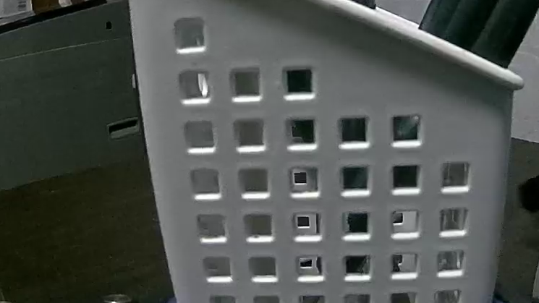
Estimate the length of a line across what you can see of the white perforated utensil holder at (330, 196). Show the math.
True size ≈ 6.0 cm
Opposite edges: (151, 174), (508, 175)
Size in pixels = √((508 - 151)² + (175 - 174)²) = 357 px
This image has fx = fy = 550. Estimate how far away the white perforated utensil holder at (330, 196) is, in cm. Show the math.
Depth = focal length · true size / size in pixels = 550 · 6.0 / 357 = 9.2 cm
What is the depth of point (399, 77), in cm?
8.2
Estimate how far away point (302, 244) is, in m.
0.092
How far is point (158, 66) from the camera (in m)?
0.081
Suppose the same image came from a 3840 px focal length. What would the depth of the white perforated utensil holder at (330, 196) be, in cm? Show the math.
Depth = focal length · true size / size in pixels = 3840 · 6.0 / 357 = 64.5 cm
